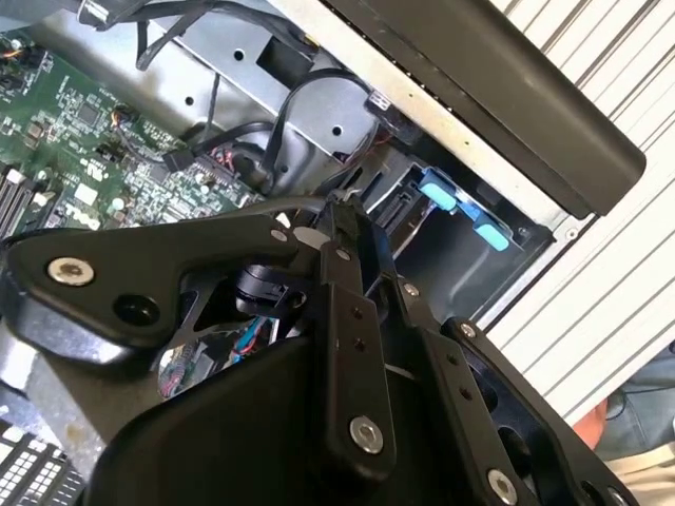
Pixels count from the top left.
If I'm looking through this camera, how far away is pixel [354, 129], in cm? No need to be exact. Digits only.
22
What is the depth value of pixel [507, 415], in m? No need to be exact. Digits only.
0.10
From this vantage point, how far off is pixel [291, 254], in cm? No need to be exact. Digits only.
11
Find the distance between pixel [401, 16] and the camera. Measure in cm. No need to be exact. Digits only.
14
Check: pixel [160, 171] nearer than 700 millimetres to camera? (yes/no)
Yes
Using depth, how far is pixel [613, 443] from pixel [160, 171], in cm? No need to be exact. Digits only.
72
